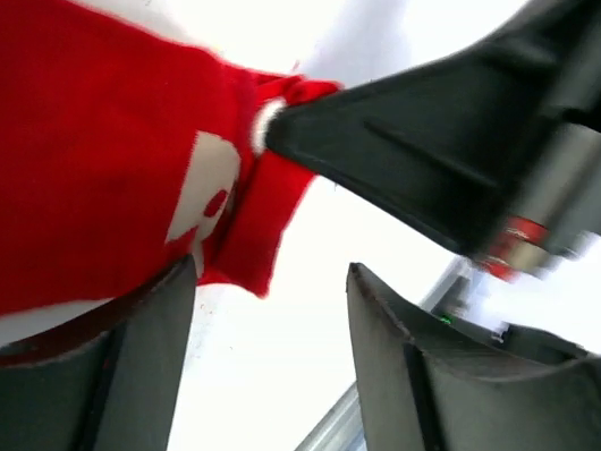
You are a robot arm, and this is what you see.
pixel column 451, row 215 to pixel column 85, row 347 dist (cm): 11.7
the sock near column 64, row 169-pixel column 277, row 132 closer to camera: sock near column 64, row 169
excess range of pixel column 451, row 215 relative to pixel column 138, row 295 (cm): 4.2
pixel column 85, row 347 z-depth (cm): 7.4
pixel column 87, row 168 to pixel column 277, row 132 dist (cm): 6.6
